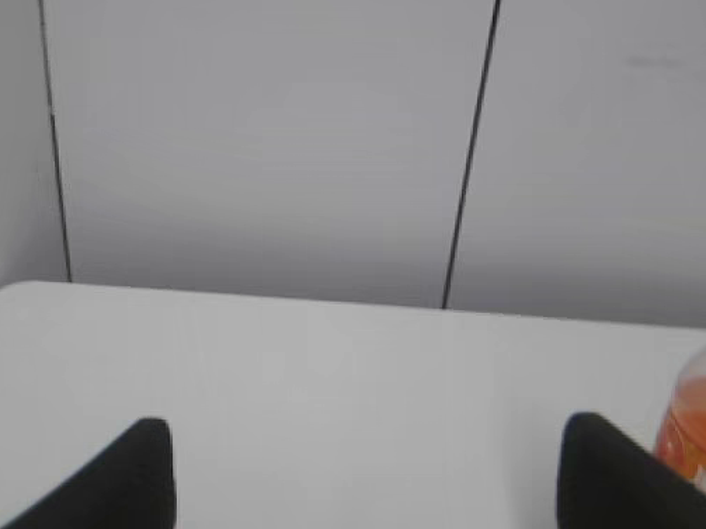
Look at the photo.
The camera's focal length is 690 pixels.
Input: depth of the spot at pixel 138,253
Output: From where the picture was taken, the spot at pixel 138,253 is about 69.8 cm away.
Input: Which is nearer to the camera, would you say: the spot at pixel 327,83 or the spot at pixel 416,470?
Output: Checking the spot at pixel 327,83 against the spot at pixel 416,470, the one with less depth is the spot at pixel 416,470.
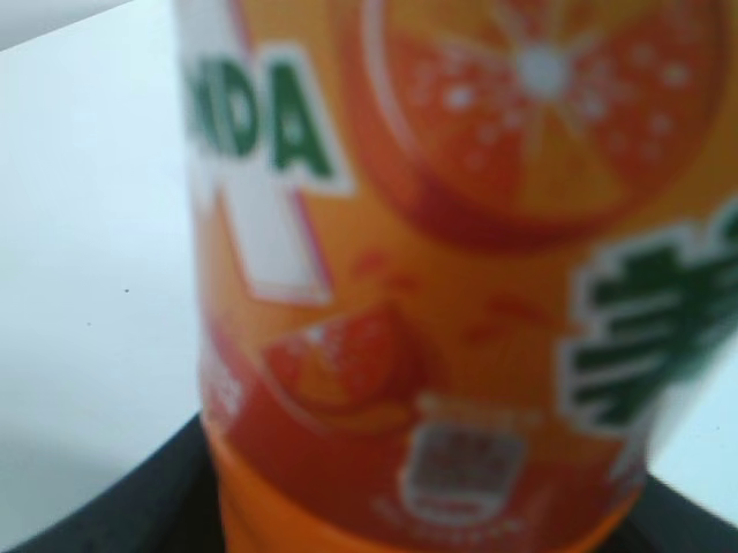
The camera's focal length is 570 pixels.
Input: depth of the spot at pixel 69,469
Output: From where the picture was taken, the spot at pixel 69,469 is about 17.4 cm away.
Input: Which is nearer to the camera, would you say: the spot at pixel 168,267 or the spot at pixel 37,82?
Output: Checking the spot at pixel 168,267 against the spot at pixel 37,82, the one with less depth is the spot at pixel 168,267.
